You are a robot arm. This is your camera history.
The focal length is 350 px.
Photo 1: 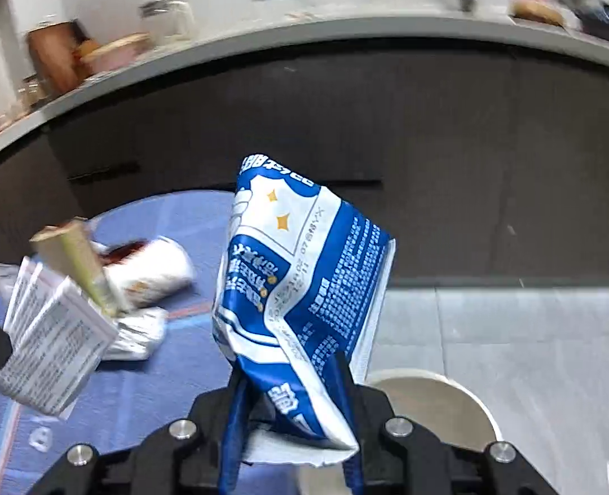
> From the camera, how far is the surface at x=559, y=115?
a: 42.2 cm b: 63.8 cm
b
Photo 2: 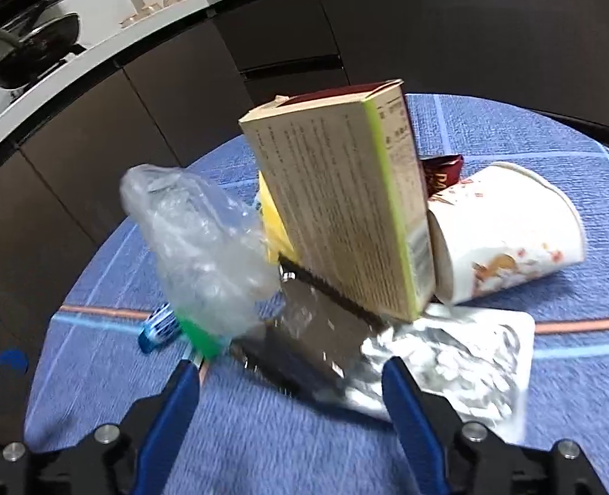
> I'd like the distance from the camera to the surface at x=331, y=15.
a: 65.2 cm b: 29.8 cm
a
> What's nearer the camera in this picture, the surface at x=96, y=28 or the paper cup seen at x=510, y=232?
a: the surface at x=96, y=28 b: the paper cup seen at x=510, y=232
b
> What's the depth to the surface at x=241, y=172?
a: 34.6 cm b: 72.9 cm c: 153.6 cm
a
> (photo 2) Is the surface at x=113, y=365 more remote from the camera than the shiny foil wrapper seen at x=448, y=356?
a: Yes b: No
a
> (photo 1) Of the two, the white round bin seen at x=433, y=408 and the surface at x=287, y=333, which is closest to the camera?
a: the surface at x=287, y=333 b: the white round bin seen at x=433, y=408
a
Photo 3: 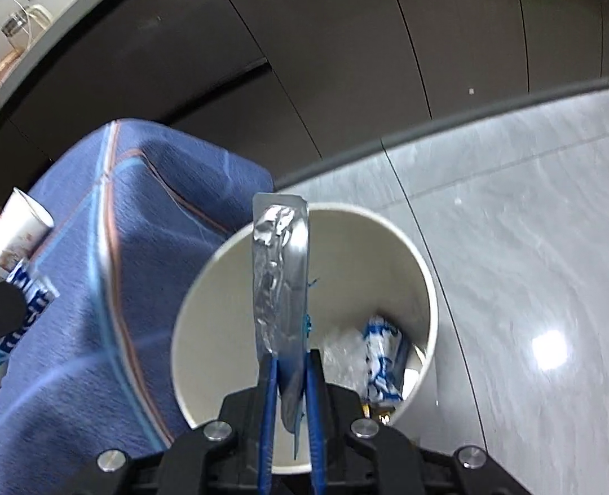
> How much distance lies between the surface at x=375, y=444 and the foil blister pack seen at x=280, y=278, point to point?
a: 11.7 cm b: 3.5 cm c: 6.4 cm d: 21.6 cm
c
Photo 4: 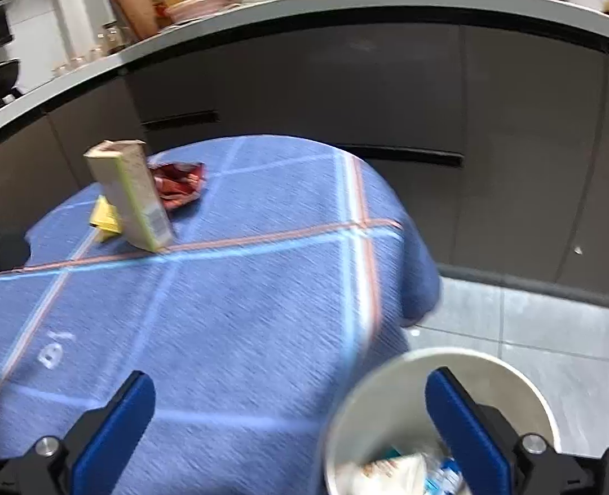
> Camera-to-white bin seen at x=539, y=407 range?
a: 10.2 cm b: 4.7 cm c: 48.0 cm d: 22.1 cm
d
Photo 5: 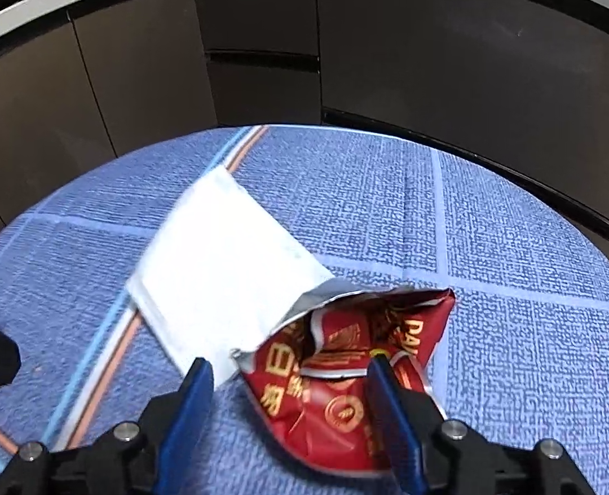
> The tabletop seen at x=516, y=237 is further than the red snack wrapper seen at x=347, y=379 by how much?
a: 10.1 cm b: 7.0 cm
b
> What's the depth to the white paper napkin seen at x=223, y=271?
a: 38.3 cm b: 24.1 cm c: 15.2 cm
c
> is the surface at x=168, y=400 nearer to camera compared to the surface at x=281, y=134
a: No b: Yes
b
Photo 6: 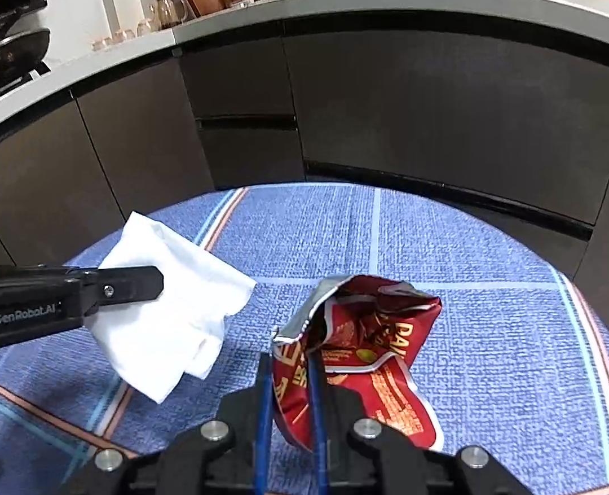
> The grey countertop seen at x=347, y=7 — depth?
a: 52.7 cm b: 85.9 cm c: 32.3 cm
a
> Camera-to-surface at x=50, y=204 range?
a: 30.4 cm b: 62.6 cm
b
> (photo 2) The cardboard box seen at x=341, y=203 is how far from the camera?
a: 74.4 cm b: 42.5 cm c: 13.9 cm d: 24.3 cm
c
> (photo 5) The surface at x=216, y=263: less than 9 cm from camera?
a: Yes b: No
b
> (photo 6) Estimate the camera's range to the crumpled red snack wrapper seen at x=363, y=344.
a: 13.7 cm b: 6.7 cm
a
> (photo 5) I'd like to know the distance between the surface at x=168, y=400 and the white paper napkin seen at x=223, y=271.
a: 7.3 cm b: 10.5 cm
a
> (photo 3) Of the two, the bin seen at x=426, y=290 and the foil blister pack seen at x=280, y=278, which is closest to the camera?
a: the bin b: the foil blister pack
b
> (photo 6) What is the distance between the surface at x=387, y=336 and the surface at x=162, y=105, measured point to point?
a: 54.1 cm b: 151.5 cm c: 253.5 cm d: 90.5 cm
d
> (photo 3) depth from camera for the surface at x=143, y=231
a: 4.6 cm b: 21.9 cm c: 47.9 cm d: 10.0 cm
b
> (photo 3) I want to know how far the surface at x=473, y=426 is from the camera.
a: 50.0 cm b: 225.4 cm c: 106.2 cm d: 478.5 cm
a
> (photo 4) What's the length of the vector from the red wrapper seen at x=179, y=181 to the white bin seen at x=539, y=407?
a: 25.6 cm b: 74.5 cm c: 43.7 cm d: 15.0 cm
c
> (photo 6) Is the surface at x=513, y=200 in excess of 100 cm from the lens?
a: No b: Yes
a
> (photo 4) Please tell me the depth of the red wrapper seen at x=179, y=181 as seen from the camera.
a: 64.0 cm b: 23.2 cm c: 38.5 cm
c
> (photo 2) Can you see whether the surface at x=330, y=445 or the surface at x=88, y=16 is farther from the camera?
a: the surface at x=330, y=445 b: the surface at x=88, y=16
b
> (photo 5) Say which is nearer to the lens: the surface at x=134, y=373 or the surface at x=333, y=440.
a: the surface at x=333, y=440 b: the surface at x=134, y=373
a
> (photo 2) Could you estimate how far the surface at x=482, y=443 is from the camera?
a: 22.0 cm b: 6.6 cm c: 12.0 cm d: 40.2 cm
b
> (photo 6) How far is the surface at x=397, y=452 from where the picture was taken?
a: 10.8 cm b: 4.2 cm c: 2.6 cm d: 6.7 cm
d
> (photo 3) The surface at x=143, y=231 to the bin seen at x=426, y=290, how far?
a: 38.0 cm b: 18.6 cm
b
